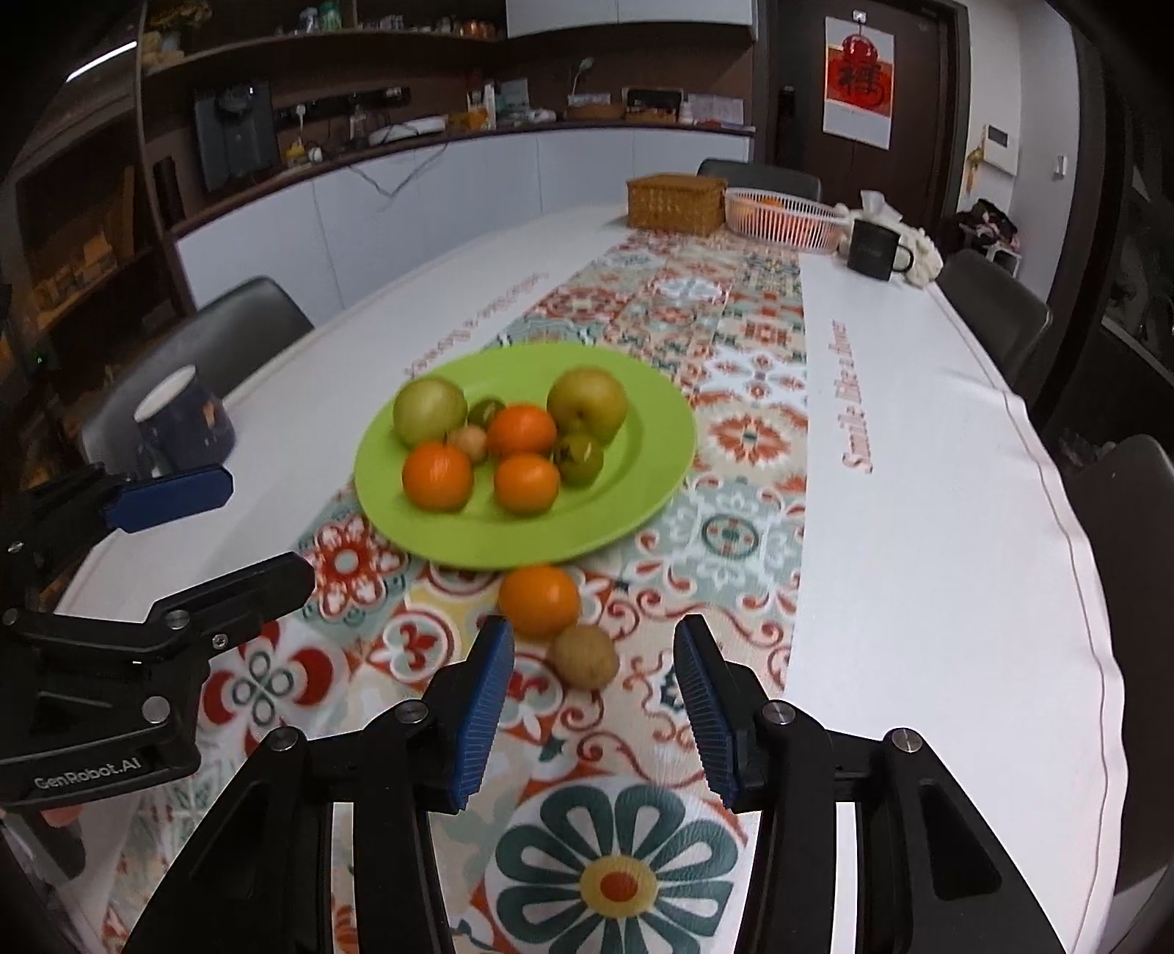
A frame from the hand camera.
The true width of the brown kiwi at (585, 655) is 26 mm.
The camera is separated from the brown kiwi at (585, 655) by 172 mm.
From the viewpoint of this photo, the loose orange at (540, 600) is 187 mm away.
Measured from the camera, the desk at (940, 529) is 235 mm away.
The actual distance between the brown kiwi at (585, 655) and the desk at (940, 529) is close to 244 mm.
